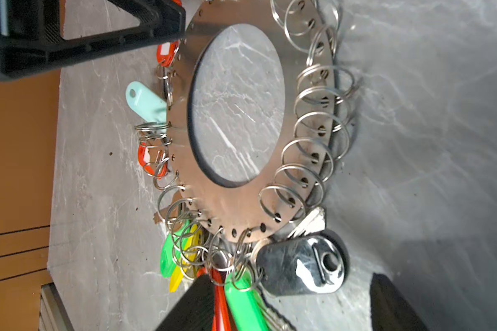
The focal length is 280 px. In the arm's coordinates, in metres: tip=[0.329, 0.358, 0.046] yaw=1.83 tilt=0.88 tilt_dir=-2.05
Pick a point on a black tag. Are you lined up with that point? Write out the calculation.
Black tag: at (303, 267)
Spot straight below the gripper: (332, 263)
Gap right in the picture ≈ -0.014 m
Gap up in the picture ≈ -0.005 m
Picture right, in the arm's axes = (cos(yaw), sin(yaw)) = (cos(1.83), sin(1.83)) = (-0.256, 0.967)
Picture up, in the arm's axes = (-sin(yaw), cos(yaw)) = (-0.967, -0.256)
Move = gap right × picture right + gap up × picture up = -0.014 × (-0.256, 0.967) + (-0.005) × (-0.967, -0.256) = (0.008, -0.012) m
Goal = tip + move = (0.329, 0.358) + (0.008, -0.012) = (0.337, 0.346) m
Distance to move = √(0.008² + (-0.012)²) = 0.014 m
Lined up (within 0.02 m)? 0.014 < 0.02, so yes
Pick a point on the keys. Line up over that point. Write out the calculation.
Keys: at (250, 323)
Spot straight below the gripper: (332, 263)
Gap right in the picture ≈ -0.045 m
Gap up in the picture ≈ -0.037 m
Picture right, in the arm's axes = (cos(yaw), sin(yaw)) = (cos(1.83), sin(1.83)) = (-0.256, 0.967)
Picture up, in the arm's axes = (-sin(yaw), cos(yaw)) = (-0.967, -0.256)
Move = gap right × picture right + gap up × picture up = -0.045 × (-0.256, 0.967) + (-0.037) × (-0.967, -0.256) = (0.047, -0.034) m
Goal = tip + move = (0.329, 0.358) + (0.047, -0.034) = (0.376, 0.324) m
Distance to move = √(0.047² + (-0.034)²) = 0.058 m
Already lined up (within 0.02 m)? 0.058 ≥ 0.02, so no
